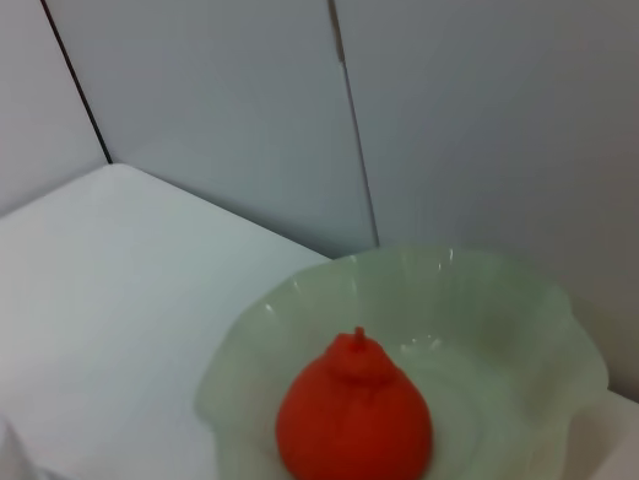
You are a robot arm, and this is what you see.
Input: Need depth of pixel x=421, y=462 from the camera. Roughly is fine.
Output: Looks like 39 cm.
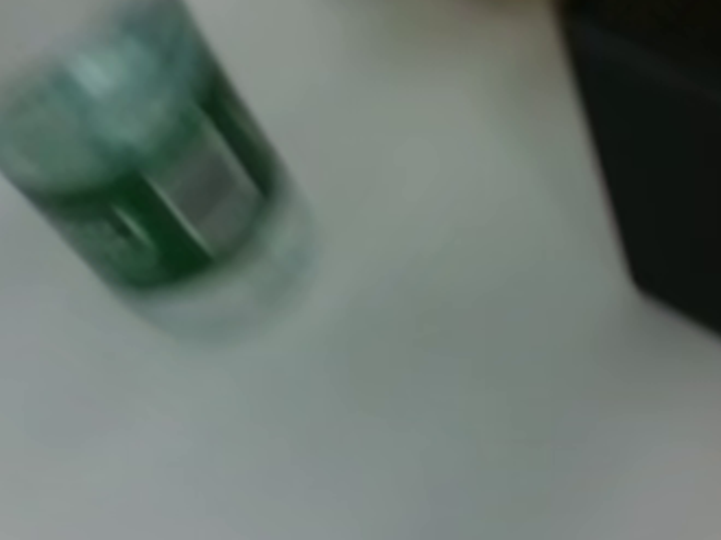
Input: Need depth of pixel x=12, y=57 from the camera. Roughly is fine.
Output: Looks like 29 cm.
